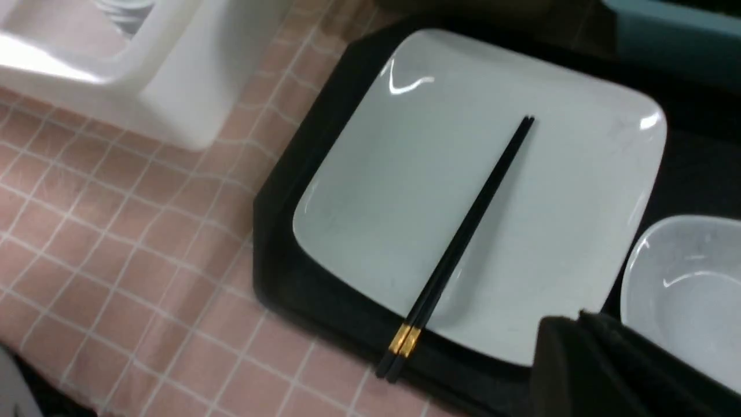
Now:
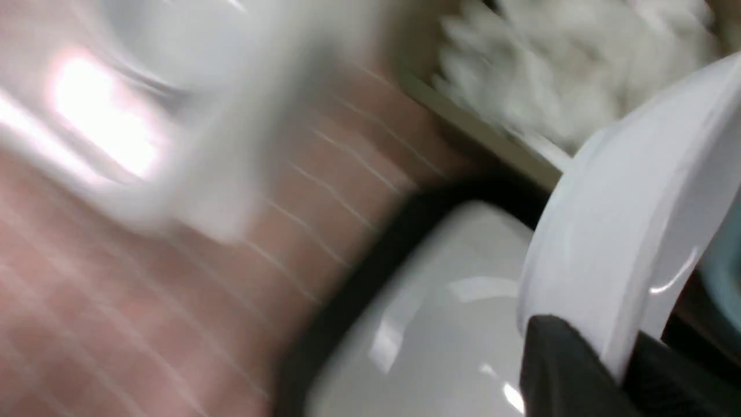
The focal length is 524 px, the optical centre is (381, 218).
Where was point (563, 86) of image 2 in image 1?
out of view
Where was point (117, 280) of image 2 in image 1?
[71, 223]
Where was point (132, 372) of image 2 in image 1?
[113, 285]
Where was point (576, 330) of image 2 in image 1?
on the gripper
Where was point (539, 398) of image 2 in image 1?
on the gripper
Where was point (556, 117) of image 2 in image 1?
out of view
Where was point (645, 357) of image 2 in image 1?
on the gripper
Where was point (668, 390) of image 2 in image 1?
on the gripper
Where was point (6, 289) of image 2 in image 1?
out of view
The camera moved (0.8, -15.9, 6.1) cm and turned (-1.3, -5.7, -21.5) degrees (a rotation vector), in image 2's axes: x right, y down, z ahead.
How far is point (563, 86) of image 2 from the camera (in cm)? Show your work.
Match in image 1: out of view, so can't triangulate
Depth ~ 42.4 cm
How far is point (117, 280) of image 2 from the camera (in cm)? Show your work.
Match in image 1: (71, 223)
Lens distortion: small
Without the rotation = (71, 223) rotated by (1.3, 5.7, 21.5) degrees = (157, 112)
Disparity in y = 112 - 280 = -168 px
Pixels from centre = 112 - 218 = -106 px
Depth = (focal length * move down - pixels from centre * move ahead) / disparity = (524 * (-15.9) - (-106) * 6.1) / (-168) = (-8331.6 - (-646.6)) / (-168) = -7685 / (-168) = 45.7 cm
